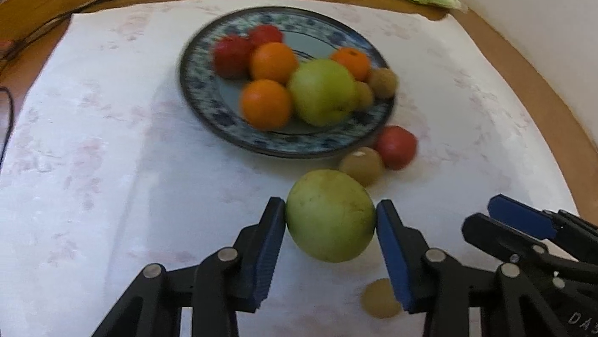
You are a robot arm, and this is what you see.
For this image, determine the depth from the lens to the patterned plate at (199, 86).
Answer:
170 millimetres
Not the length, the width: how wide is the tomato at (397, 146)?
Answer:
29 millimetres
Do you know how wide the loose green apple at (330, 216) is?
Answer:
40 millimetres
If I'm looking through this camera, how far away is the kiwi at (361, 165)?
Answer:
157 millimetres
